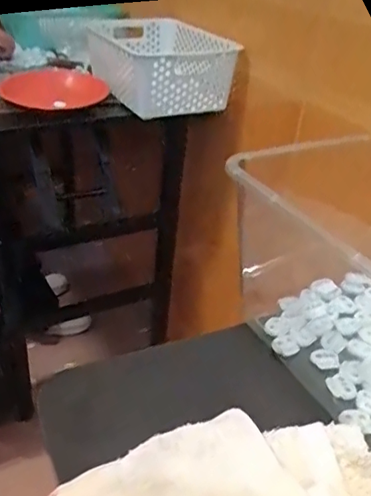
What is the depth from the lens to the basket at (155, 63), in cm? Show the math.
Edge pixels: (88, 54), (242, 49)
True size across the line of sight ≈ 30.4 cm
Apparent size = √((242 − 88)² + (54 − 49)²) = 154 px
Focal length ≈ 530 px
Depth = focal length × true size / apparent size = 530 × 30.4 / 154 = 104.6 cm
